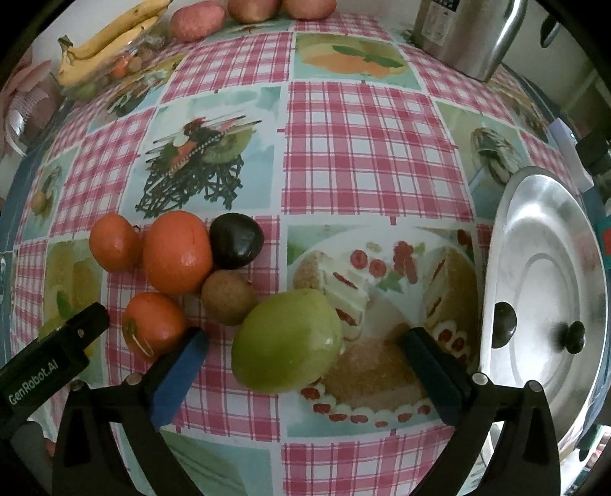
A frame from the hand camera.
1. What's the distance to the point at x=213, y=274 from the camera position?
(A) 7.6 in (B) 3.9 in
B
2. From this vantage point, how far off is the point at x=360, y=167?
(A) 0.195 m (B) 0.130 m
B
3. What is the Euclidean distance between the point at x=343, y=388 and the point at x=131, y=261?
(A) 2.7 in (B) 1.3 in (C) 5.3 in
C
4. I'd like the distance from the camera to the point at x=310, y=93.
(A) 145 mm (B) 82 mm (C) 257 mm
A
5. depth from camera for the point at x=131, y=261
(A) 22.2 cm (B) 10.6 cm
B
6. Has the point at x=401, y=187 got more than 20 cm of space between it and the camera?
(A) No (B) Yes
A
